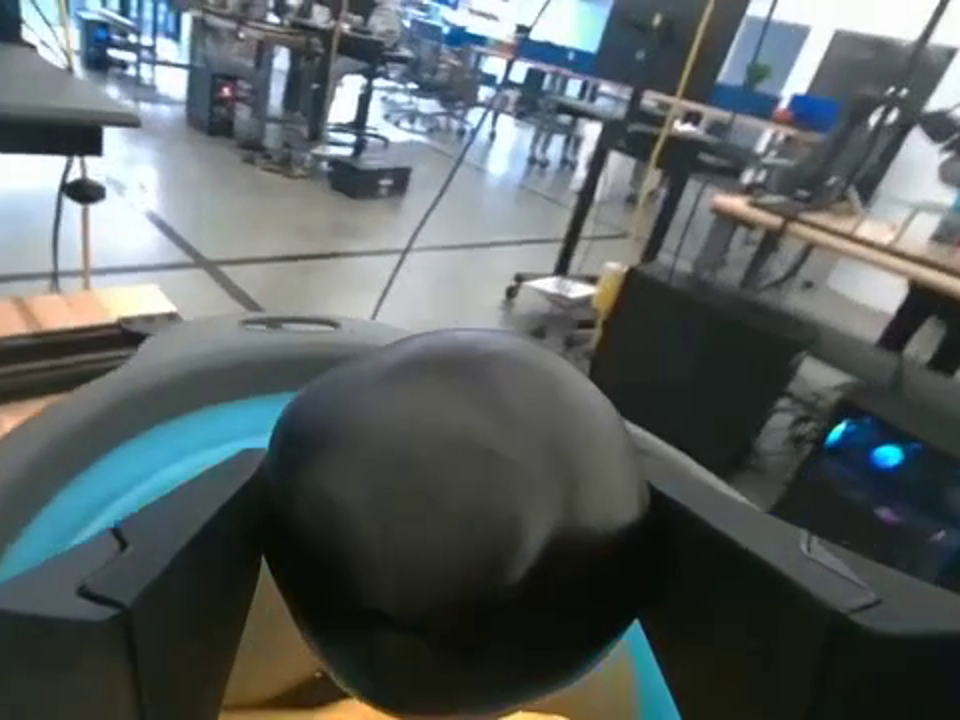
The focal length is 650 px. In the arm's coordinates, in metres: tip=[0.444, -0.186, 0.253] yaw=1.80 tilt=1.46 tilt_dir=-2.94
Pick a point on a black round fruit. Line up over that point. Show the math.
Black round fruit: at (451, 511)
Spot straight below the gripper: (451, 475)
Error right in the picture: about -0.005 m
Error up in the picture: about -0.027 m
Picture right, in the arm's axes = (cos(yaw), sin(yaw)) = (cos(1.80), sin(1.80)) = (-0.227, 0.974)
Picture up, in the arm's axes = (-sin(yaw), cos(yaw)) = (-0.974, -0.227)
Move = error right * picture right + error up * picture up = -0.005 * (-0.227, 0.974) + (-0.027) * (-0.974, -0.227) = (0.027, 0.001) m
Target = tip + move = (0.444, -0.186) + (0.027, 0.001) = (0.471, -0.185) m
Length of the move = sqrt(0.027^2 + 0.001^2) = 0.027 m
Lined up already (within 0.02 m)? 0.027 >= 0.02, so no
